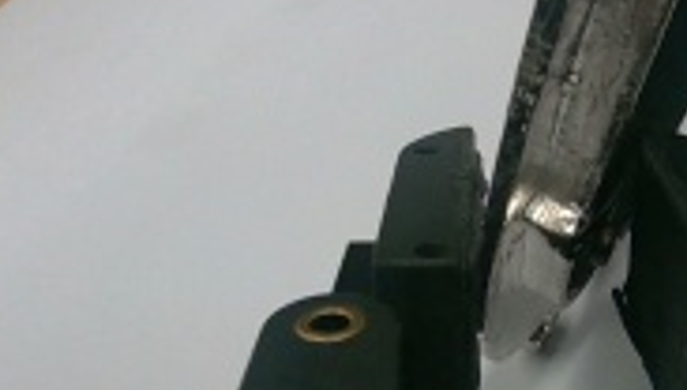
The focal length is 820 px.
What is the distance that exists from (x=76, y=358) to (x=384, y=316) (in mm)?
164

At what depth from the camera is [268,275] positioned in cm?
21.7

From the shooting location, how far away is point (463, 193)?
0.319 ft

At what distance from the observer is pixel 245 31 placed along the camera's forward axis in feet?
0.983

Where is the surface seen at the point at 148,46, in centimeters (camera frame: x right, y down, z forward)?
(-6.7, -5.3, 31.4)

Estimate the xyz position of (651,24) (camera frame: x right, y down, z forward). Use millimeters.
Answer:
(33, -19, 85)

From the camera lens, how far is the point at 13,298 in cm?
24.7

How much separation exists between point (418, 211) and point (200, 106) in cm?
19.5

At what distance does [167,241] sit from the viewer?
0.787 ft

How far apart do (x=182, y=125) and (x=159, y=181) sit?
0.080 feet

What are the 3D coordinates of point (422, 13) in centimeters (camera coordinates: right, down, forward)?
(2.7, -6.0, 27.1)

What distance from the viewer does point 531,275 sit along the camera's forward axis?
0.347ft

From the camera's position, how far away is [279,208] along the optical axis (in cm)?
23.3

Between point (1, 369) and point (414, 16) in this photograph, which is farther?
point (414, 16)

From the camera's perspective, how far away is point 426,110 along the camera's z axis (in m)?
0.239

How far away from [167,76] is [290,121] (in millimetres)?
62

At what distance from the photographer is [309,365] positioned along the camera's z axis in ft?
0.233

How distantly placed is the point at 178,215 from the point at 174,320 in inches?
1.49

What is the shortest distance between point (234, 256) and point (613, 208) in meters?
0.139
